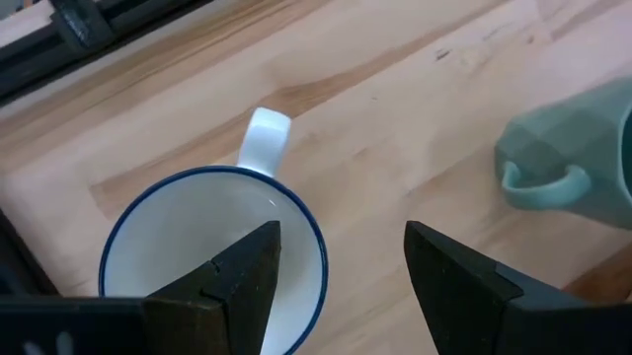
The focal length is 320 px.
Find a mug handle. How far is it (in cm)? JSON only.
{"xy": [262, 151], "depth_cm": 12.9}
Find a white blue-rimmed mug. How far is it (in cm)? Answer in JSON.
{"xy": [211, 202], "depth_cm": 11.8}
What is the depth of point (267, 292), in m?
0.087
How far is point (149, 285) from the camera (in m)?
0.119
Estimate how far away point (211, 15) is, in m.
0.215
